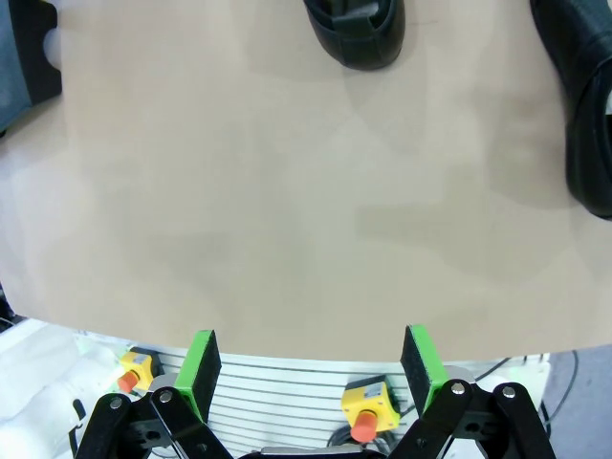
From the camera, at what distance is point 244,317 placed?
40.0 centimetres

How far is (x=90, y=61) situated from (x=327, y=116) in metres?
0.337

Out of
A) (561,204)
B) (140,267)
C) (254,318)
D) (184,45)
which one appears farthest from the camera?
(140,267)

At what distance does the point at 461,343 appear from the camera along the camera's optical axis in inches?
13.13

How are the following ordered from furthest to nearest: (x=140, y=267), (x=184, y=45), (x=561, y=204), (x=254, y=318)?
(x=140, y=267)
(x=254, y=318)
(x=184, y=45)
(x=561, y=204)

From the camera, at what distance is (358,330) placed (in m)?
0.362

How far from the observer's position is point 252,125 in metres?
0.329

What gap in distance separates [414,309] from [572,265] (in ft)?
0.573

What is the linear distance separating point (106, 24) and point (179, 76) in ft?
0.516

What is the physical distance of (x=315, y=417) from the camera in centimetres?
59.8

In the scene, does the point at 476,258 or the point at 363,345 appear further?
the point at 363,345

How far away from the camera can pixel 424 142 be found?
29.0 centimetres

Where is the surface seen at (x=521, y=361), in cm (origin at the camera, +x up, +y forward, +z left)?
(-19.7, 44.7, -33.8)

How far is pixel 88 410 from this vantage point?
1.924ft

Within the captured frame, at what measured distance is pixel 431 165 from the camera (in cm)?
29.4

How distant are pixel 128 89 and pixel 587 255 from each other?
54.3 centimetres

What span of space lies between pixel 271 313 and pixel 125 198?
0.234 metres

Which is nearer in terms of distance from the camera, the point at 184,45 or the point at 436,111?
the point at 436,111

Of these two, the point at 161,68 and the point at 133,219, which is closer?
the point at 161,68

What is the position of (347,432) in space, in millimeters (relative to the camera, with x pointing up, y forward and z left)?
(-358, 561, -75)

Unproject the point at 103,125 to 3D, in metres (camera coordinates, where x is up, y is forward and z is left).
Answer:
(0.143, 0.381, 0.262)

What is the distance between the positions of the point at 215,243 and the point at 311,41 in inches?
9.26

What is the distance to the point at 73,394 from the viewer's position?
57.8 centimetres
